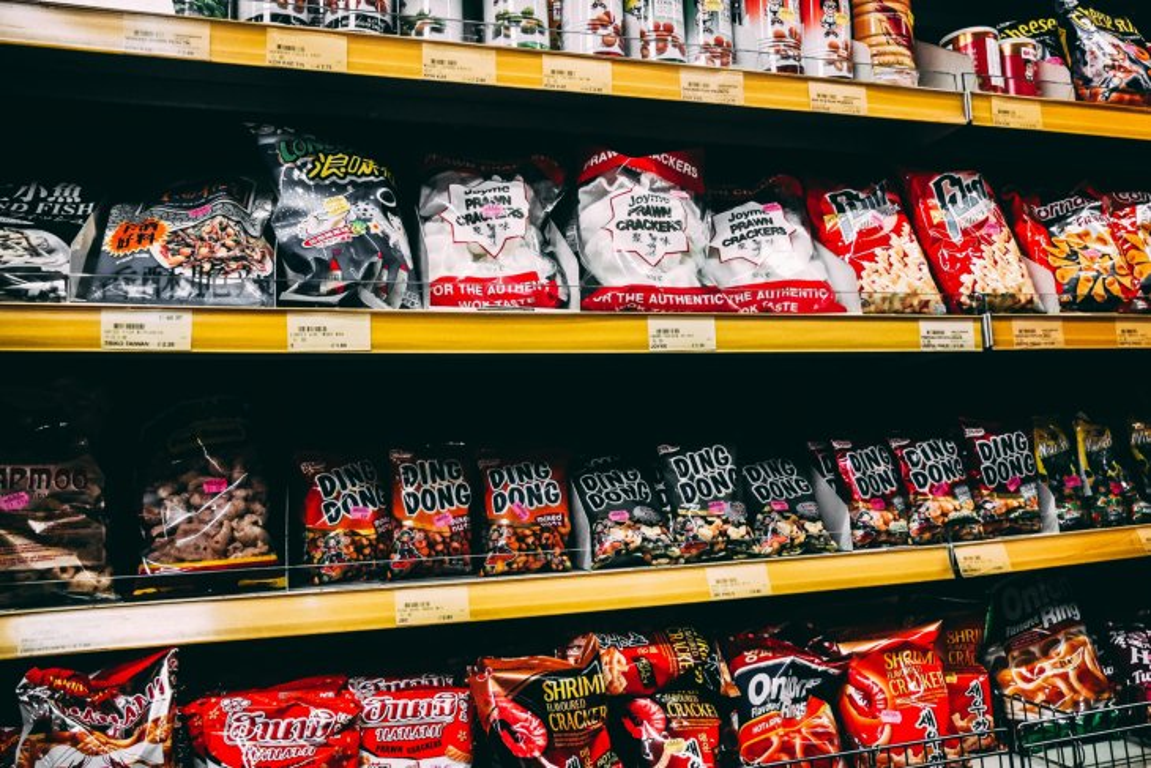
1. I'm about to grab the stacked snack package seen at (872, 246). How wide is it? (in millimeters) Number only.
128
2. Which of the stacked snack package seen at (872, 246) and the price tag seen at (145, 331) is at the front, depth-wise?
price tag
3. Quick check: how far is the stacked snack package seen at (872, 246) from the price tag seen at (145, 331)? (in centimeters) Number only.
92.7
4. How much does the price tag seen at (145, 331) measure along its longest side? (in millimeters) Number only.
93
